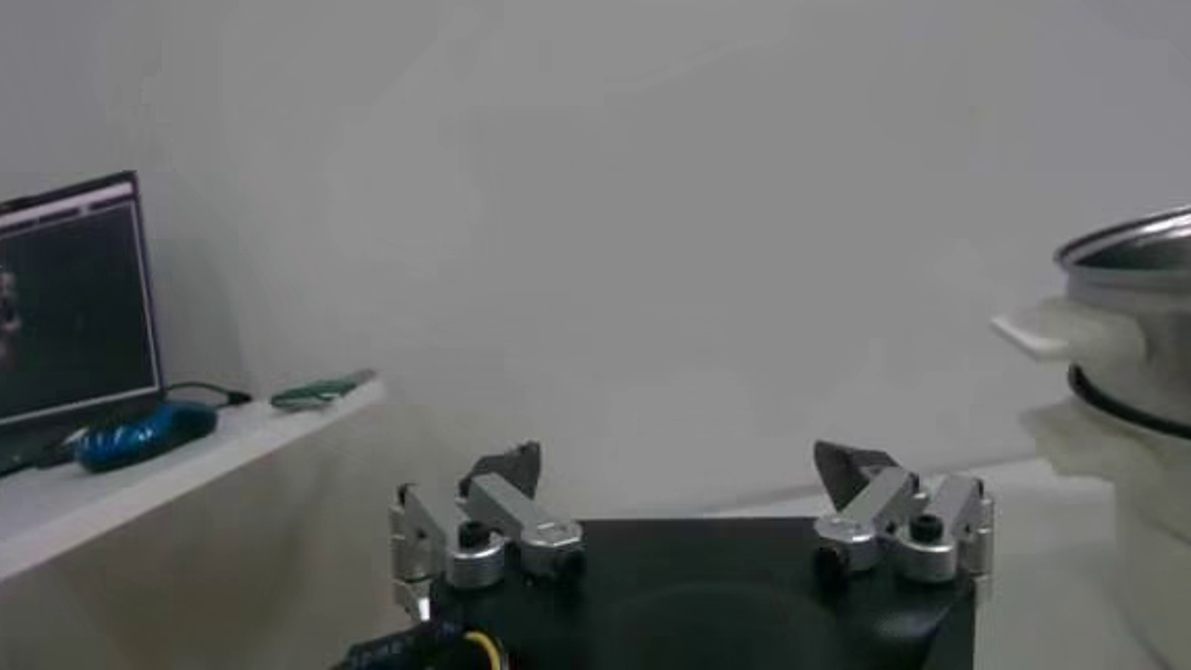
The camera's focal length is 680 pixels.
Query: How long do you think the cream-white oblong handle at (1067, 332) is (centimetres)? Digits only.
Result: 7.5
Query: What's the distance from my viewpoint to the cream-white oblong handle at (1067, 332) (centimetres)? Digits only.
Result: 31.9
